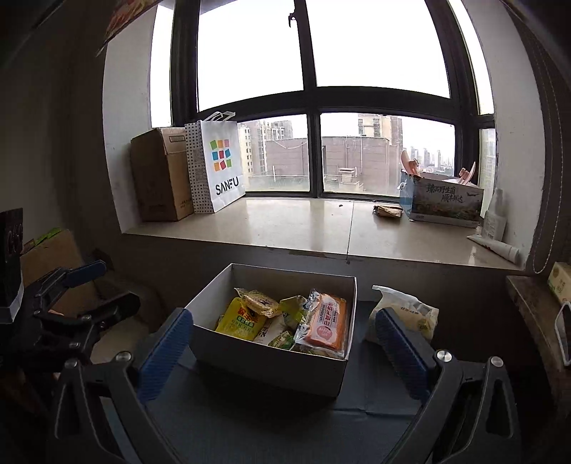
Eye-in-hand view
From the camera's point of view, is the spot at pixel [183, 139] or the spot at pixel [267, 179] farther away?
The spot at pixel [267, 179]

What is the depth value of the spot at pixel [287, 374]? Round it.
12 inches

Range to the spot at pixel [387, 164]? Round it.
34 inches

